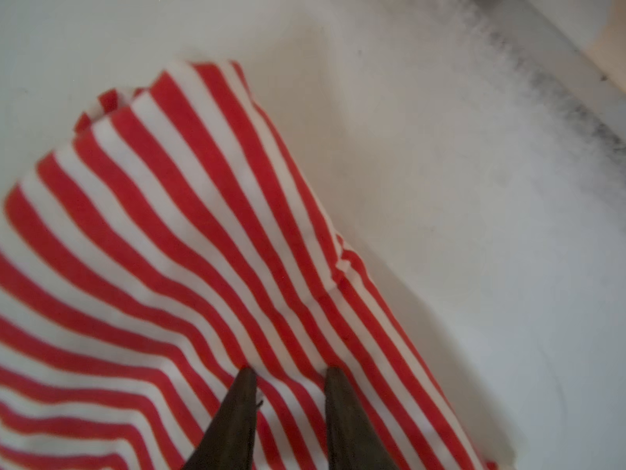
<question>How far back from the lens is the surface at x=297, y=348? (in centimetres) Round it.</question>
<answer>approximately 10 centimetres</answer>
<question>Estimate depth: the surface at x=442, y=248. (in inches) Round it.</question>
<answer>approximately 5 inches</answer>
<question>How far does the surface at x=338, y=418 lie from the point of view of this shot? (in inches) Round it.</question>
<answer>approximately 3 inches</answer>
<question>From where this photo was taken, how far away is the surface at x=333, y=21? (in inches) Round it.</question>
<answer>approximately 4 inches</answer>
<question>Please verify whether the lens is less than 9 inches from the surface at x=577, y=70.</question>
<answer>yes</answer>
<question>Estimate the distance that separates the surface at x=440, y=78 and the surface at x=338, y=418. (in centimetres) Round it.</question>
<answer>approximately 13 centimetres</answer>
